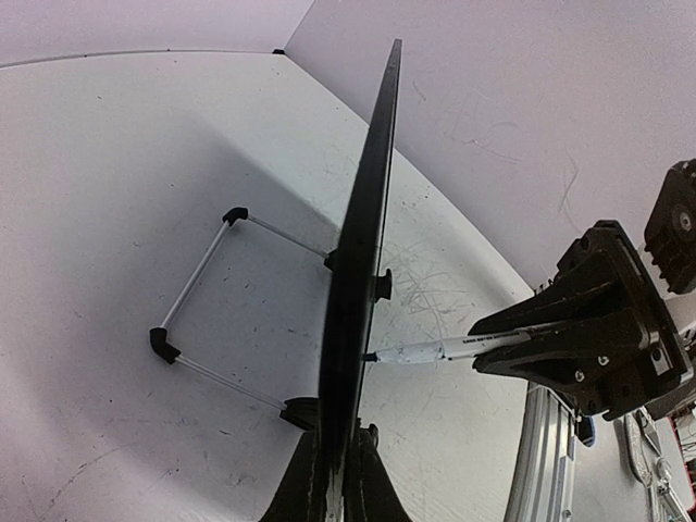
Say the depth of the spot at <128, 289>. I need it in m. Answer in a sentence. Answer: Measured from the camera, the spot at <128, 289> is 0.234 m away.
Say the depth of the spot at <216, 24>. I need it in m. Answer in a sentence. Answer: Measured from the camera, the spot at <216, 24> is 0.523 m away.
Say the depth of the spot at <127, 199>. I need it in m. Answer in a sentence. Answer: Measured from the camera, the spot at <127, 199> is 0.279 m away.
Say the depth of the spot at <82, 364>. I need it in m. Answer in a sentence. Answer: Measured from the camera, the spot at <82, 364> is 0.183 m away.
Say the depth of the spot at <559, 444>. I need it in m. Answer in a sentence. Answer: Measured from the camera, the spot at <559, 444> is 0.376 m away.
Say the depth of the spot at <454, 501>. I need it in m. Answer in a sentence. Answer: Measured from the camera, the spot at <454, 501> is 0.263 m away.
